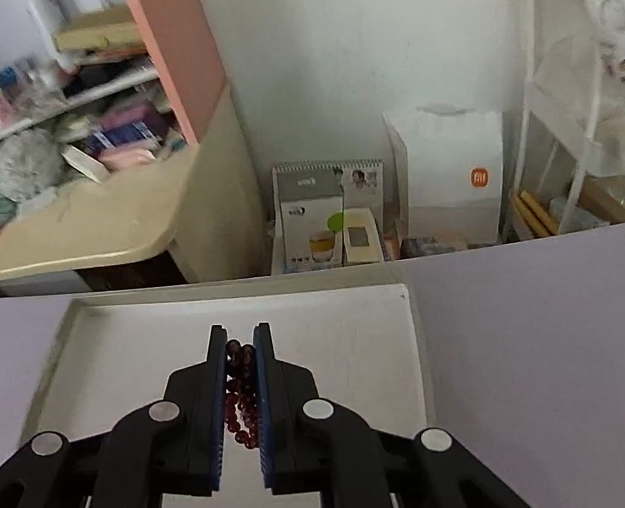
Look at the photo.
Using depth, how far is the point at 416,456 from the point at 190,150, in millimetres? That's roughly 513 millimetres.
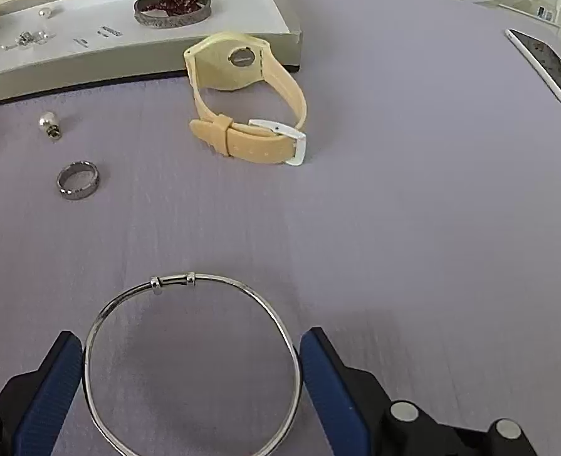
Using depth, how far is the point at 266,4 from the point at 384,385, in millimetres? That's roughly 307 millimetres.
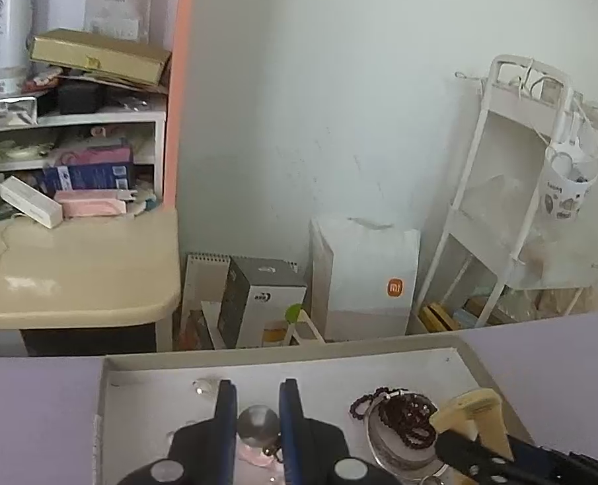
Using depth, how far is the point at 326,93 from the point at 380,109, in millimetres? That's roughly 117 millimetres.
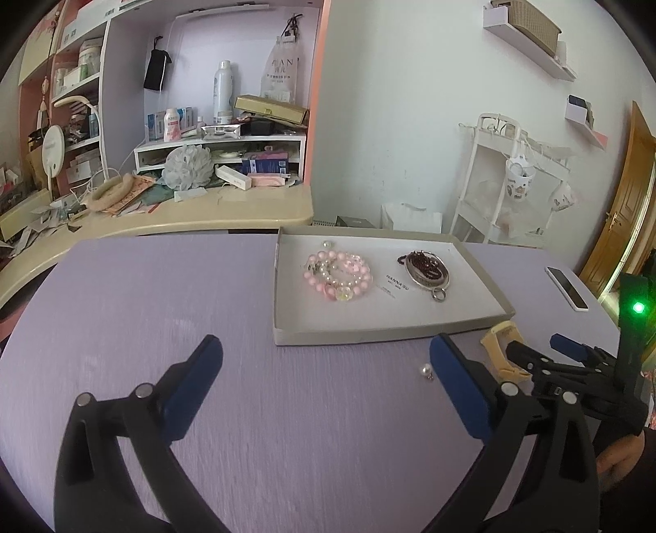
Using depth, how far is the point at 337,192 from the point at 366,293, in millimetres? That's roughly 654 millimetres.
